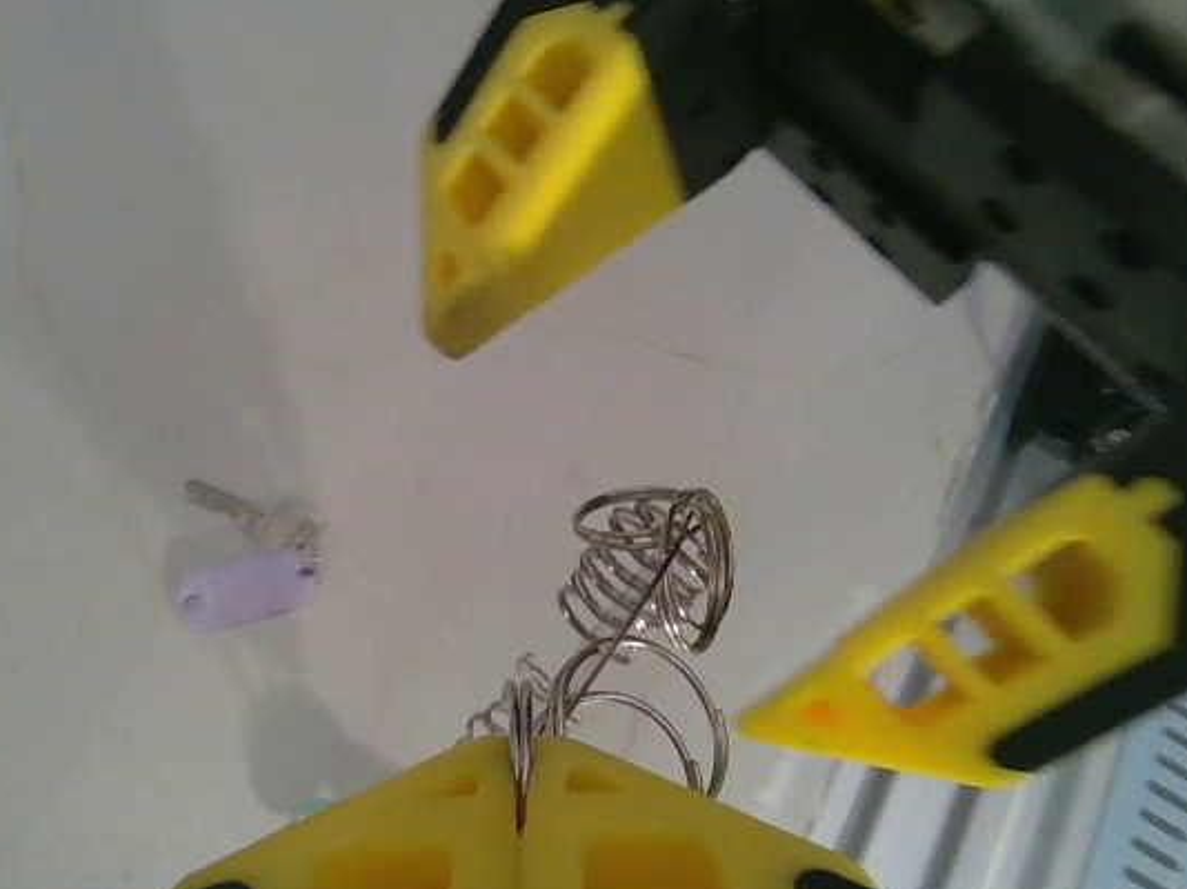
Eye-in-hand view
what length is the lilac tag
=> 4.8 cm
How wide is the lilac tag from the gripper's point of view?
=> 2.3 cm
If I'm looking through this camera, how far away is the lilac tag?
=> 30.6 cm
